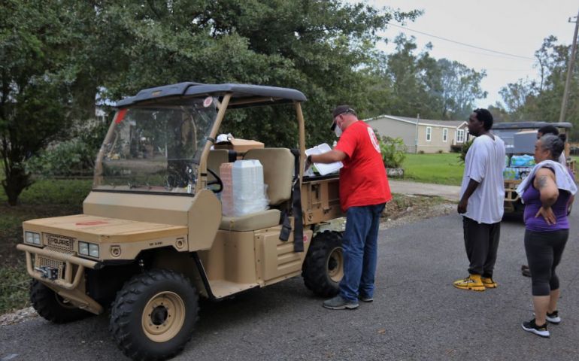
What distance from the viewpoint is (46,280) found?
373 centimetres

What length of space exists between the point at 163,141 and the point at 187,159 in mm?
459

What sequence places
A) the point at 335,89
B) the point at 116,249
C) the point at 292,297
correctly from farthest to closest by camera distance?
1. the point at 335,89
2. the point at 292,297
3. the point at 116,249

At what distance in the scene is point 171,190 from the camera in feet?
13.4

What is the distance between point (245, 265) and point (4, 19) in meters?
6.25

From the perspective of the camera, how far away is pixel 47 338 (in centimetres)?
413

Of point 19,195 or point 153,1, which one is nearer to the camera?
point 153,1

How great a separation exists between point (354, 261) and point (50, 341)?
9.22ft

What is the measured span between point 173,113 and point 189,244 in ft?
4.58

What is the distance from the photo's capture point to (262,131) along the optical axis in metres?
9.27

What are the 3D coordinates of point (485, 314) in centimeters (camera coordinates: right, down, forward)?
(192, 131, 475)

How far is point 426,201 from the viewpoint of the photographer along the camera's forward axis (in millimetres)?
13055

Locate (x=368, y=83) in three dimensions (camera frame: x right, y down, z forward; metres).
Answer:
(2.06, -2.53, 12.73)

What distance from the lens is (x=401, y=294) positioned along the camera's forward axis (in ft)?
17.5

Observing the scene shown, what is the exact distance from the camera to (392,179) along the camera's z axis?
1908 cm

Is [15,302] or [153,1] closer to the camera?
[15,302]

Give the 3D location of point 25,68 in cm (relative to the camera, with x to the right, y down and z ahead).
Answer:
(-460, -196, 847)

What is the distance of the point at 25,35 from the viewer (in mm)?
7379

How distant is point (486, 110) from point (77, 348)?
4779 mm

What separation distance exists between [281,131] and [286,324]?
5.47 m

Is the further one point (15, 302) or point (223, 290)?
point (15, 302)

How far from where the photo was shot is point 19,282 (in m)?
6.34

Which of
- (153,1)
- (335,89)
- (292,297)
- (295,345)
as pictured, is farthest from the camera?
(335,89)
